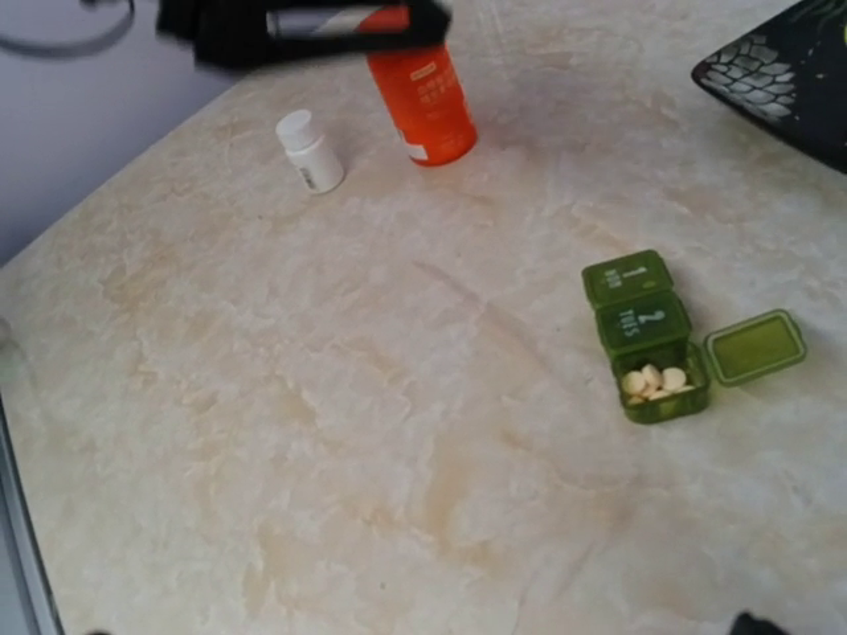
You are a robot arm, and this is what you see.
Quick check: width of the bottle seen at x=310, y=152?
A. 13 cm
B. 6 cm
C. 3 cm

C. 3 cm

what length is the bottle seen at x=310, y=152
A. 12 cm
B. 6 cm

B. 6 cm

